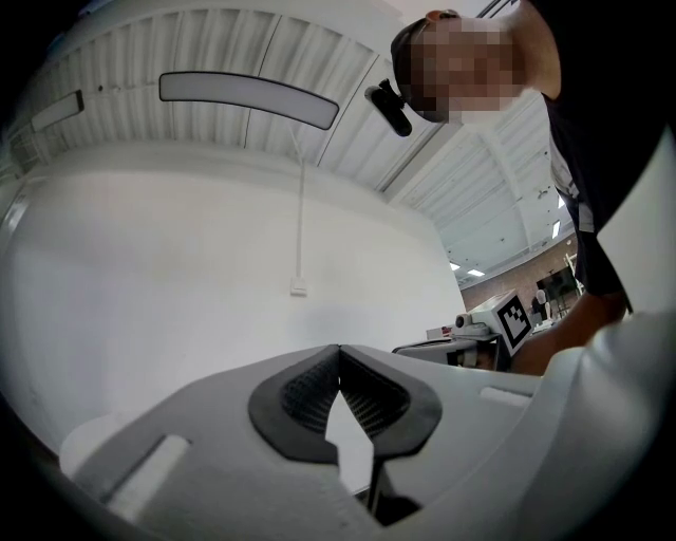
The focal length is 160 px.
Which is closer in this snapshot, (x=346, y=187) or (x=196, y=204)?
(x=196, y=204)

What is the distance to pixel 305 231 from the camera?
43.97 inches

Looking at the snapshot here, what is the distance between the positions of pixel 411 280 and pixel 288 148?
1.797 meters

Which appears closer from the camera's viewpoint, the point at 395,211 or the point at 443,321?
the point at 443,321

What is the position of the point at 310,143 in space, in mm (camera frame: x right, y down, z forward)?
(-284, -1232, 1334)

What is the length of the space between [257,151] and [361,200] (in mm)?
1202

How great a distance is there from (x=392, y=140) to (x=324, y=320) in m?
1.823

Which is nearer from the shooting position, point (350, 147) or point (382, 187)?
point (350, 147)

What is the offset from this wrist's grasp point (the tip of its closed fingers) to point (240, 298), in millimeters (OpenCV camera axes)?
(-514, 109, 626)

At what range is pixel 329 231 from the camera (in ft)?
3.996

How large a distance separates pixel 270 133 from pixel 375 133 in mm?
1015

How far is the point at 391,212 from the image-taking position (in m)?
1.848

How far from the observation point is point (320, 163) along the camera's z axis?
61.48 inches

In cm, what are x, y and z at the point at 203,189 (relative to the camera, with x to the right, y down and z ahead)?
(-96.5, -55.3, 86.5)

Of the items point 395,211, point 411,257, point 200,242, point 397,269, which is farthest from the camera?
point 395,211

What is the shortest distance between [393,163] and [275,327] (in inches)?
79.32

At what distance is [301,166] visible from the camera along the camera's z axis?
4.783 feet

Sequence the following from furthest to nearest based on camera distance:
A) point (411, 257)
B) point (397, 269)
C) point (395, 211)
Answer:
point (395, 211) > point (411, 257) > point (397, 269)

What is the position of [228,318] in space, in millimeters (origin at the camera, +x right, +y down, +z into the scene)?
(-537, 253, 669)

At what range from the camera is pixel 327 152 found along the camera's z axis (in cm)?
145.6

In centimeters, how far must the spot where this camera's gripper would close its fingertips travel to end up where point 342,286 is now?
94.8

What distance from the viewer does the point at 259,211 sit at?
100.8cm

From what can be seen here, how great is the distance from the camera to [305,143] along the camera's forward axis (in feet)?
4.350

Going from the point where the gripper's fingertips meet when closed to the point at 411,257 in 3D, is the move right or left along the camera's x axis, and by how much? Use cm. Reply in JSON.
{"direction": "right", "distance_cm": 77.7}

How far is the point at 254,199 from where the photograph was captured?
3.386 ft

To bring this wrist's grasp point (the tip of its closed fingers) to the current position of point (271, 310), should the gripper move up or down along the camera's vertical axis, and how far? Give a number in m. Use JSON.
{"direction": "down", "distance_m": 0.174}

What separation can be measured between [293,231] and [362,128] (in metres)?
1.240
